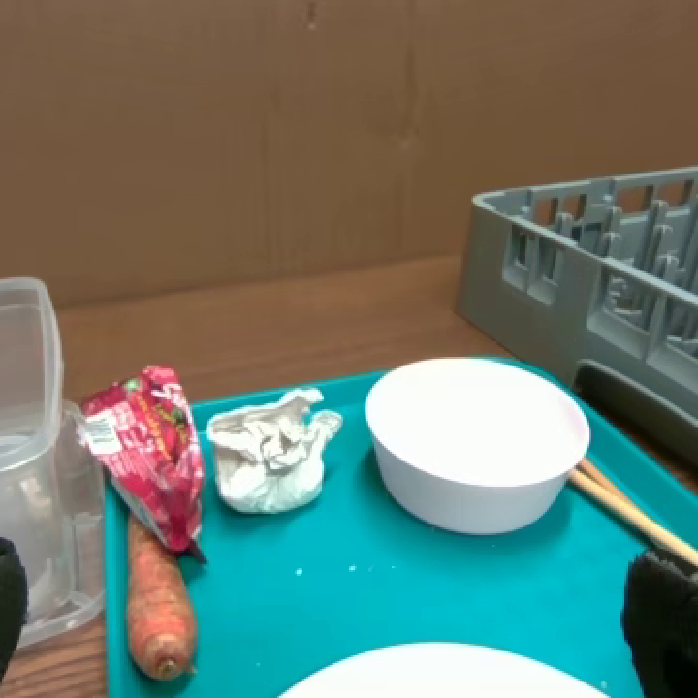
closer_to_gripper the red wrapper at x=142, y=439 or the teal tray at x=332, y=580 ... teal tray
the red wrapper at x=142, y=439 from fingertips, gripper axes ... 10.5 cm to the left / 13.0 cm down / 22.7 cm forward
